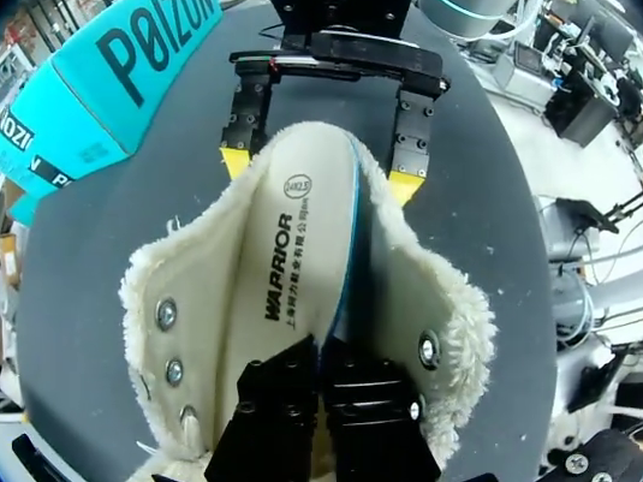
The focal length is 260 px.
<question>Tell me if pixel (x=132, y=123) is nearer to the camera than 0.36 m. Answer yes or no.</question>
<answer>Yes.</answer>
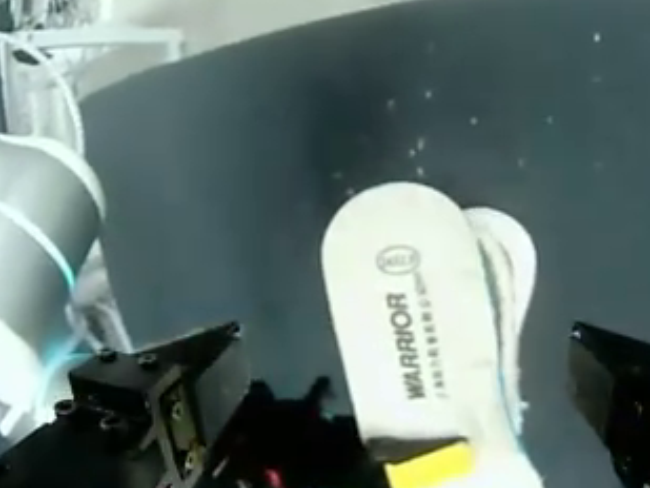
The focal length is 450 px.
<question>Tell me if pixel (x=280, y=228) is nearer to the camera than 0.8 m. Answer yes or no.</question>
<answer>Yes.</answer>
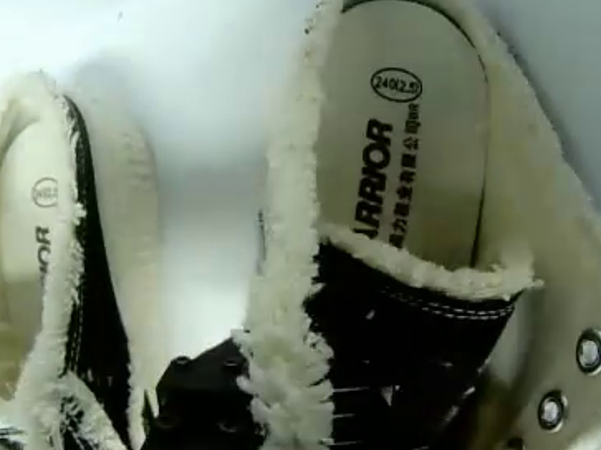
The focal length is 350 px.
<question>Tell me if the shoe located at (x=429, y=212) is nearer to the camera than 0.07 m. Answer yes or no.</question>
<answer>No.</answer>
